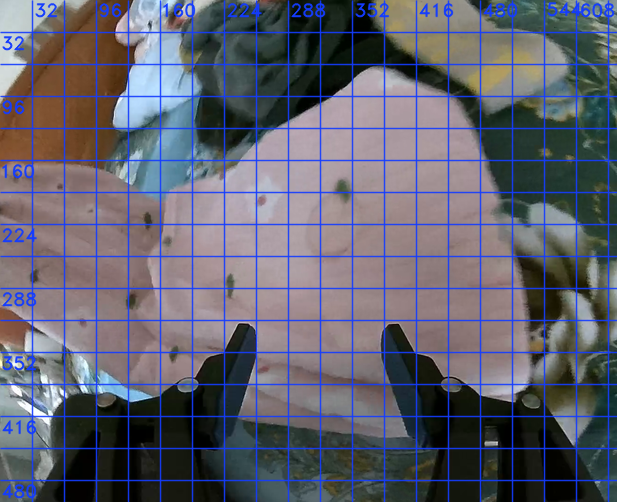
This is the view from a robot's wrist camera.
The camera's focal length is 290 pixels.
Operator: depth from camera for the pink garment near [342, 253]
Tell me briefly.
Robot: 16.2 cm from the camera.
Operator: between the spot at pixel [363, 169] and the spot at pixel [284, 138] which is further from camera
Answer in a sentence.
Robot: The spot at pixel [284, 138] is farther.
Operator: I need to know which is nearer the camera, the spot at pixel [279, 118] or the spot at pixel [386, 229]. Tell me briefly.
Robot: Going with the spot at pixel [386, 229].
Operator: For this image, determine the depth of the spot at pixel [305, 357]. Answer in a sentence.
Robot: The camera is 15.2 cm from the spot at pixel [305, 357].
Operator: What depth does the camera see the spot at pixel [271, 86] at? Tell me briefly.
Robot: 22.5 cm or so.
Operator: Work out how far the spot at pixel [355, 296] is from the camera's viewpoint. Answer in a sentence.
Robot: The spot at pixel [355, 296] sits about 15.1 cm away.
